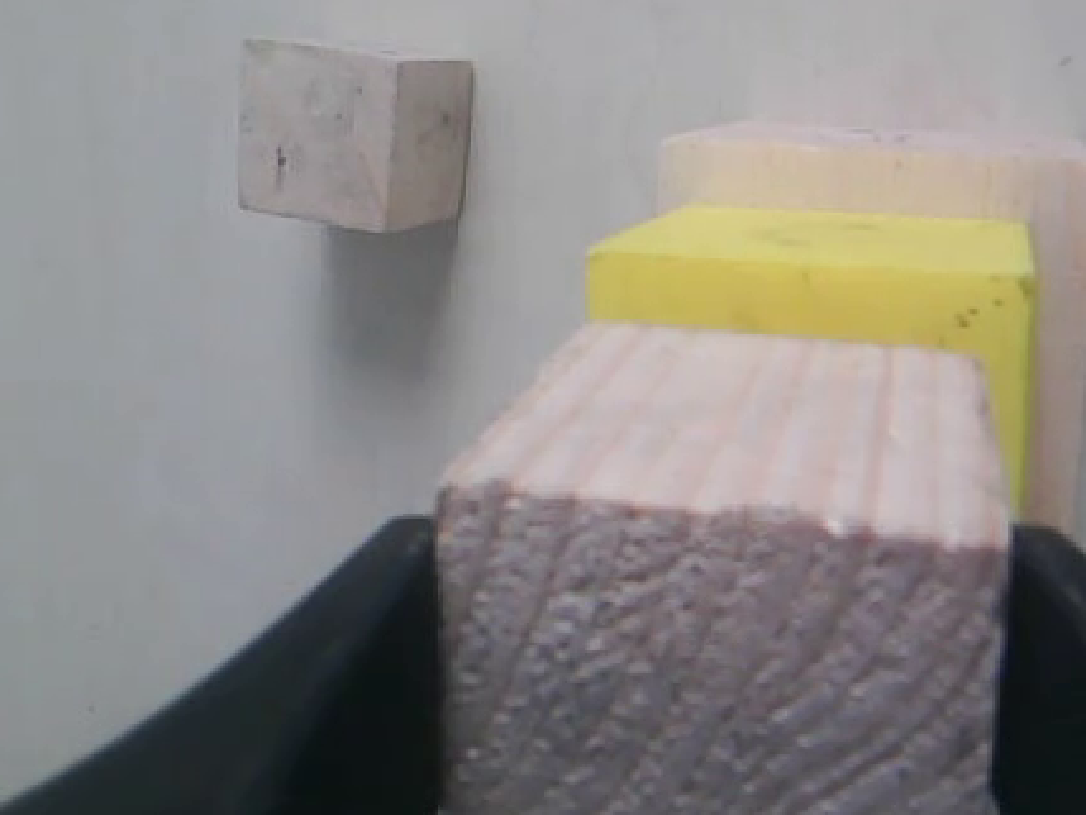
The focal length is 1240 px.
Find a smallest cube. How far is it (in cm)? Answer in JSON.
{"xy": [353, 135], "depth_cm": 28.2}
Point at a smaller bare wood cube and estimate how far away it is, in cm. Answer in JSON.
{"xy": [722, 618], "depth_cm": 9.9}
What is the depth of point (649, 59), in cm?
30.4
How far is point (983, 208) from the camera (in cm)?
21.7
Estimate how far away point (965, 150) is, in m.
0.23
